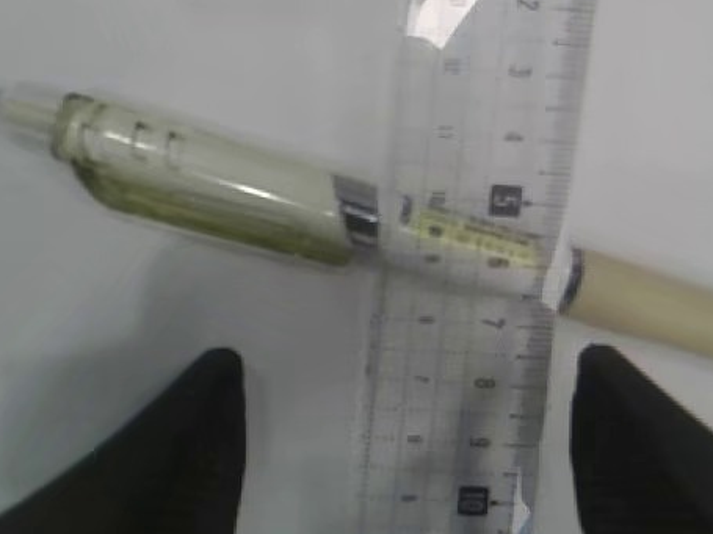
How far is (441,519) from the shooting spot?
0.436 feet

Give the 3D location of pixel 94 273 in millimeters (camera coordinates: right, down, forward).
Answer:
(-42, 1, 128)

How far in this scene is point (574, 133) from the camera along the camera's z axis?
120mm

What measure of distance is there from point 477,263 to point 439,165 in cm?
1.7

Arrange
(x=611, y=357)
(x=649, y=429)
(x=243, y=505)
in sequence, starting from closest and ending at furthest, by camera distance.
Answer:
(x=649, y=429), (x=611, y=357), (x=243, y=505)

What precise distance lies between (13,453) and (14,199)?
0.041 m

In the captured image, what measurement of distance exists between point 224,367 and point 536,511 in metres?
0.063

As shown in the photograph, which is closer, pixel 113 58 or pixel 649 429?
pixel 649 429

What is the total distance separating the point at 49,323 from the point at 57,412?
15mm

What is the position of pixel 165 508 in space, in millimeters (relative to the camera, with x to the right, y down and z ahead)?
(-21, 26, 88)

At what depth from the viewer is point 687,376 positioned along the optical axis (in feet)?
0.446

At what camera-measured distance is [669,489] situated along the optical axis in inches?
3.32

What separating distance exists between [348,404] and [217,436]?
0.105 feet

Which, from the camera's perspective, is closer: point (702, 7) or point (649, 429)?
point (649, 429)

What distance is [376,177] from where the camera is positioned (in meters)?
0.126

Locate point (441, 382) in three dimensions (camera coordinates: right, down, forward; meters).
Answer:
(0.014, 0.019, 0.128)

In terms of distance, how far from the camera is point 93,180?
0.121 meters

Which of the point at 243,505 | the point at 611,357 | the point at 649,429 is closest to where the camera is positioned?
the point at 649,429

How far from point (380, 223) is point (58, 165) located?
0.172ft

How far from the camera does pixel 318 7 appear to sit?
0.409 feet

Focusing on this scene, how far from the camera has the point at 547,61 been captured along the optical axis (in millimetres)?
116

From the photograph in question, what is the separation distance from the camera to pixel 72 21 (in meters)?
0.123
